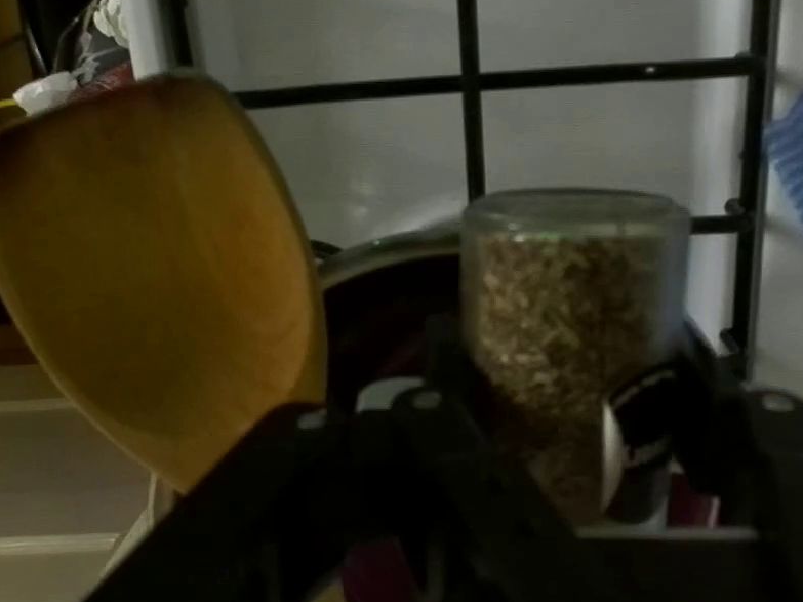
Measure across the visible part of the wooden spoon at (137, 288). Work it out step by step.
True span ≈ 6.8 cm
Edge pixels: (28, 343), (294, 210)
Span in pixels = √((294 - 28)² + (343 - 210)²) = 297 px
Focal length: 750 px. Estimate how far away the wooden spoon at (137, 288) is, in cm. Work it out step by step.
Distance from the camera = focal length × true span / span in pixels = 750 × 6.8 / 297 = 17.2 cm
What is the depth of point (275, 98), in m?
0.28
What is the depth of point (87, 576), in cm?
84.2
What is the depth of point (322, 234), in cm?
34.3
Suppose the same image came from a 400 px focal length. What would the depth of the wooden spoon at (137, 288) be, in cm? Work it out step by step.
Distance from the camera = focal length × true span / span in pixels = 400 × 6.8 / 297 = 9.2 cm
